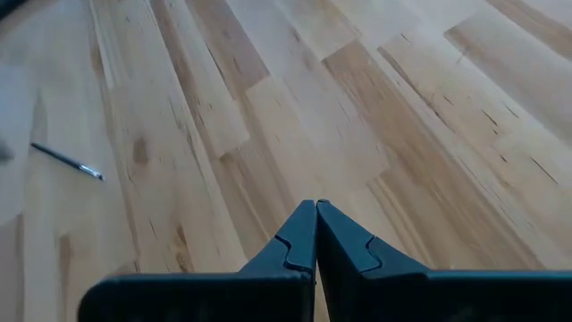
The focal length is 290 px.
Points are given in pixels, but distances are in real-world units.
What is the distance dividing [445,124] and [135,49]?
1.163 feet

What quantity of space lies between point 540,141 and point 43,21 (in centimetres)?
64.9

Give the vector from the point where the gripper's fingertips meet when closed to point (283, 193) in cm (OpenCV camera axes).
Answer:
(-1.6, 0.6, 11.8)

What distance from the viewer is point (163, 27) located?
35.3 cm

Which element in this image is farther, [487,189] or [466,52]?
[466,52]

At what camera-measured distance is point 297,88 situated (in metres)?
0.259

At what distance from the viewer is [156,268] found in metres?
0.239

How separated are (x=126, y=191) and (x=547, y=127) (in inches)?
13.45

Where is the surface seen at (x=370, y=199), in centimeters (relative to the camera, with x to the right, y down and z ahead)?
(5.6, 2.7, 20.5)

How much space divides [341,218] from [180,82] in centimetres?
27.7

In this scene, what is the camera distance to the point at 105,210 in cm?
27.9

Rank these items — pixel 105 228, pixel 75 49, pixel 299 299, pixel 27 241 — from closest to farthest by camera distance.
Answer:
pixel 299 299 → pixel 105 228 → pixel 27 241 → pixel 75 49

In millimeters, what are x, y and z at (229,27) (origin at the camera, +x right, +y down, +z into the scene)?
(-67, -147, 316)

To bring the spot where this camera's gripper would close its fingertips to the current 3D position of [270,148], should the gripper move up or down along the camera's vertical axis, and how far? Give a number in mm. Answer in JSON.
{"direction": "up", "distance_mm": 30}

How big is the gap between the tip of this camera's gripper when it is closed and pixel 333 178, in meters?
0.112

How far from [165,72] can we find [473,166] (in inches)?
12.15

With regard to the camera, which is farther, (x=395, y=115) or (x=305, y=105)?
(x=305, y=105)

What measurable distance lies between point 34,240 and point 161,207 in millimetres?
156

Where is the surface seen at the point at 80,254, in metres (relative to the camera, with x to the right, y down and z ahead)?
(-0.197, 0.086, 0.269)

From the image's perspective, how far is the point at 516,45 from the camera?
8.31 inches

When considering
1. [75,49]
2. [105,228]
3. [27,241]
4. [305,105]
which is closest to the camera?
[305,105]

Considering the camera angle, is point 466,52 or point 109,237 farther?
point 109,237

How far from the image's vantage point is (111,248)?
0.855ft

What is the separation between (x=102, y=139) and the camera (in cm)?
31.6

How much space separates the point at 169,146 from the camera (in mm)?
282

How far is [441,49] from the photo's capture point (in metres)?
0.228

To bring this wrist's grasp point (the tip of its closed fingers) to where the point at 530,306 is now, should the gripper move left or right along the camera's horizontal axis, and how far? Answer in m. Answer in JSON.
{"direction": "right", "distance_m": 0.019}
